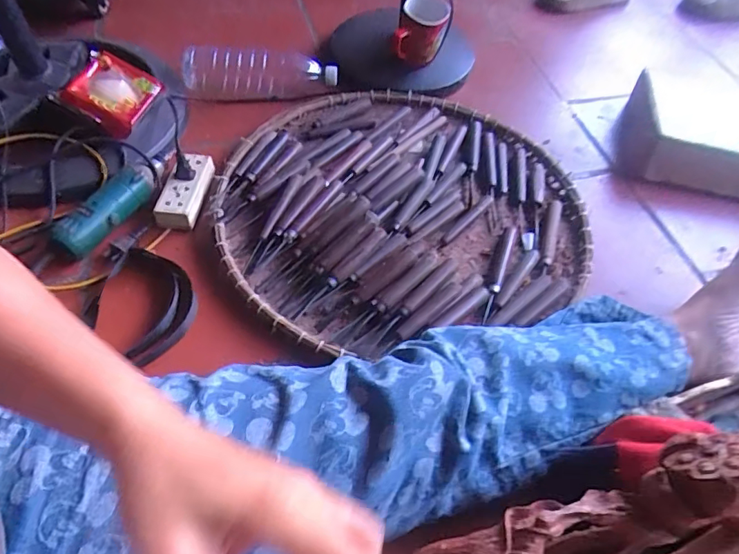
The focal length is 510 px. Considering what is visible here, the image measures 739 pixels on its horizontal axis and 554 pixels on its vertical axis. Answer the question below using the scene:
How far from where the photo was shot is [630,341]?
0.546 m

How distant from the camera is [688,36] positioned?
94.7cm

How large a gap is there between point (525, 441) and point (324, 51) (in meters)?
0.818

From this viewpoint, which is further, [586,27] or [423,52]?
[586,27]

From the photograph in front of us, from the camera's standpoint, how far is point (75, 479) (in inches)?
13.24

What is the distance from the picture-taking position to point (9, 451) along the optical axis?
339 mm

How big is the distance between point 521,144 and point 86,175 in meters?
0.640

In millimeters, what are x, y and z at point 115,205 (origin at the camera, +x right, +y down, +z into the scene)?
(-325, -91, 647)

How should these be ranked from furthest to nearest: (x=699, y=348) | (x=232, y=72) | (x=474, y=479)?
(x=232, y=72)
(x=699, y=348)
(x=474, y=479)

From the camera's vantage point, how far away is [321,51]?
1.003 meters

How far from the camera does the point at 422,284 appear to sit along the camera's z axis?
632mm

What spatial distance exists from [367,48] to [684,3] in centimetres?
69.0

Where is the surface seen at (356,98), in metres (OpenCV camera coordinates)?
(-0.022, -0.295, 0.836)

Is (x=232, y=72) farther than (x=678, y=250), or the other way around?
(x=232, y=72)

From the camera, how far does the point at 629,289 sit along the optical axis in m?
0.683

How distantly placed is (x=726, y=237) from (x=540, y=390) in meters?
0.437

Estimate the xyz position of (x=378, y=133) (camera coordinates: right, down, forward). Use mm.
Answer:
(15, -229, 809)

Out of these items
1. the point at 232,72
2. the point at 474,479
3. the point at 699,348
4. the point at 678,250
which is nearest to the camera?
the point at 474,479

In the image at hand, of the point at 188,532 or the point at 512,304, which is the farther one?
the point at 512,304

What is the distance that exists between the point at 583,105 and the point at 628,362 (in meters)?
0.520

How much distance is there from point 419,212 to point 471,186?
4.00 inches

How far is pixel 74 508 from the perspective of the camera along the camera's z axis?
329 mm

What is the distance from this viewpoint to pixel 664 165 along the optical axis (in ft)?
2.486
